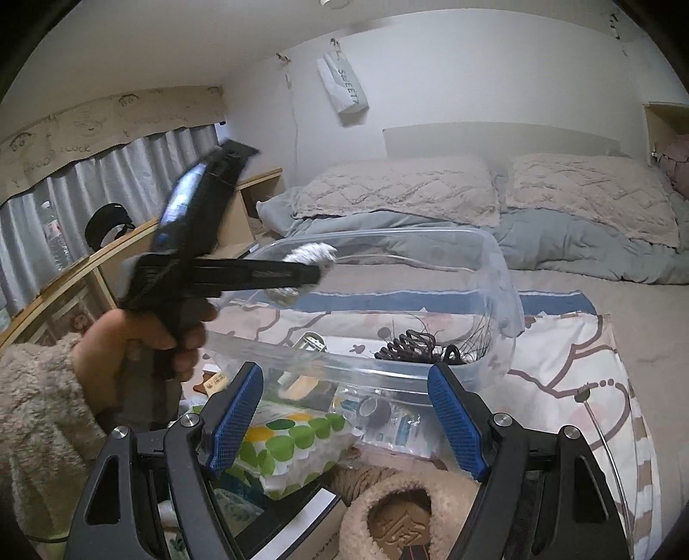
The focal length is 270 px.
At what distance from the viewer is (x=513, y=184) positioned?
0.648m

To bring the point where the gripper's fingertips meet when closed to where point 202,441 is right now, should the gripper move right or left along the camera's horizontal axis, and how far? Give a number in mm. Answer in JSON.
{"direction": "left", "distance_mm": 49}

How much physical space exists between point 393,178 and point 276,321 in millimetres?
568

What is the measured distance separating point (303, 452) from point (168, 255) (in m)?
0.173

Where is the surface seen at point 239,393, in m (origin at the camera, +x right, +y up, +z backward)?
(-0.042, -0.038, -0.093)

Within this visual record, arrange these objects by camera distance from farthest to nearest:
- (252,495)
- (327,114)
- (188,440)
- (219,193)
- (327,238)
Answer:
(327,114)
(327,238)
(252,495)
(219,193)
(188,440)

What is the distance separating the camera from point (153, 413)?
0.438 ft

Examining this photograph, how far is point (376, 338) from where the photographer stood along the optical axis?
19.12 inches

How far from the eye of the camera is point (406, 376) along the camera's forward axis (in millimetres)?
162

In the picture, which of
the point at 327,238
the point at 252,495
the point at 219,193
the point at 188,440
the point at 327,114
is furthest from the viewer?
the point at 327,114

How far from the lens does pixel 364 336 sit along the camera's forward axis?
1.634ft

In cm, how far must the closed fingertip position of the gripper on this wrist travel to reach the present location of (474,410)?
6.5

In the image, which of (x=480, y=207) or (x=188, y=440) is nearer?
(x=188, y=440)

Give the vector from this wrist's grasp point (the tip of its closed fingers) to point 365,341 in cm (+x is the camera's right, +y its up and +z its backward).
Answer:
(3.3, -4.7, -35.9)

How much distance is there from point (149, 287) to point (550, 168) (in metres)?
0.959

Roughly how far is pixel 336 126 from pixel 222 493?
129.0 cm

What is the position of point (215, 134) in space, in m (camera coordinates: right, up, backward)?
(-0.722, 0.888, -1.129)

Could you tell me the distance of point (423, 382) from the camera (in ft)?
0.517

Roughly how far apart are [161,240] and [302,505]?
23.3cm

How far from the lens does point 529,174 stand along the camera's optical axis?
615 millimetres

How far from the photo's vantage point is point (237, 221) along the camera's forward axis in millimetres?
1085

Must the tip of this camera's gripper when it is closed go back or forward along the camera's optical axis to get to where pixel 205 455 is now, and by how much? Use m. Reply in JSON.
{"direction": "back", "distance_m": 0.064}

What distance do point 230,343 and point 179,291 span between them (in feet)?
0.369

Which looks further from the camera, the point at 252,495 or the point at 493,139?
the point at 493,139

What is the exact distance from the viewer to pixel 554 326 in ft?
1.191

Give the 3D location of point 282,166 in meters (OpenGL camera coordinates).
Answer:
(-0.336, 0.674, -1.239)

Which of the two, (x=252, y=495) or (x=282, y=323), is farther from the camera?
(x=282, y=323)
